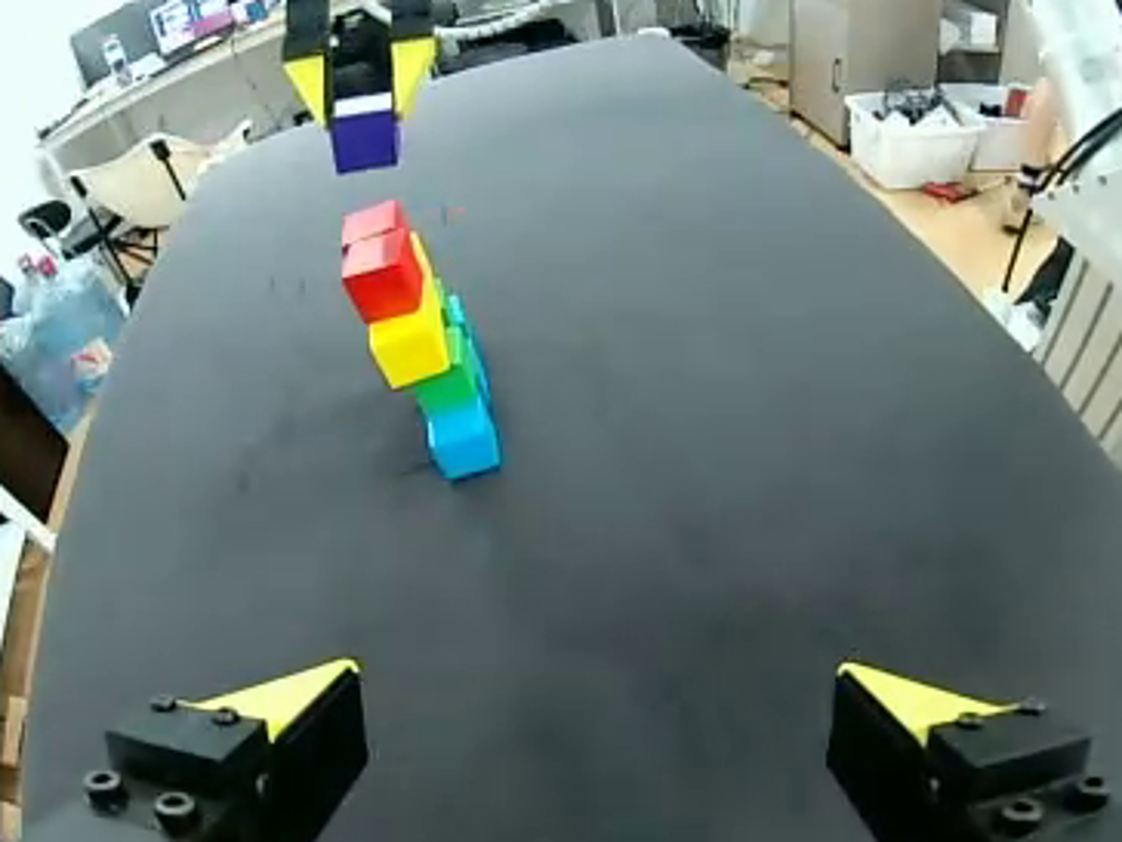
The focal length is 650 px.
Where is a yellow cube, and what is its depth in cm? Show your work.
Pixel: (411, 343)
Opposite edges: (374, 356), (443, 322)
Size in the image = sqrt((443 - 374)**2 + (356 - 322)**2) = 77 px
Physical size ~ 3.7 cm
Distance from the camera = focal length * physical size / size in the image = 650 * 3.7 / 77 = 31.2 cm
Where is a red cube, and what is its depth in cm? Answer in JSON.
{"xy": [383, 269], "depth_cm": 27.9}
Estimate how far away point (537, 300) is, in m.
0.437
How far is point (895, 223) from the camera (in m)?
0.450
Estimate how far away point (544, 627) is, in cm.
28.8
